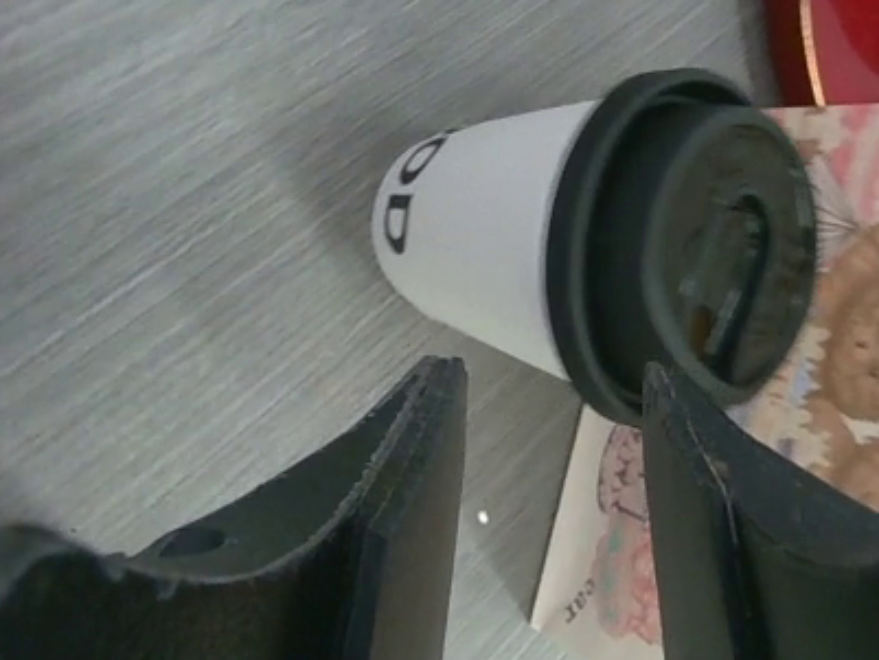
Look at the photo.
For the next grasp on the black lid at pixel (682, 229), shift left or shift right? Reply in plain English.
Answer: The side of the gripper that the black lid at pixel (682, 229) is on is the right.
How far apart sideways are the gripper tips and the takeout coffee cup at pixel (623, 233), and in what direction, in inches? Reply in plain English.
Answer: The left-right offset of the takeout coffee cup at pixel (623, 233) with respect to the end effector is 0.6 inches to the right.
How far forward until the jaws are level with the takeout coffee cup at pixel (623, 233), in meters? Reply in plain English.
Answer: Along the tool axis, the takeout coffee cup at pixel (623, 233) sits beyond the tool tip by 0.040 meters.
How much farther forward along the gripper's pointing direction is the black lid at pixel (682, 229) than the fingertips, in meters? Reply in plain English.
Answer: Counting only the direction the gripper points, the black lid at pixel (682, 229) is ahead of the jaw tips by 0.044 meters.
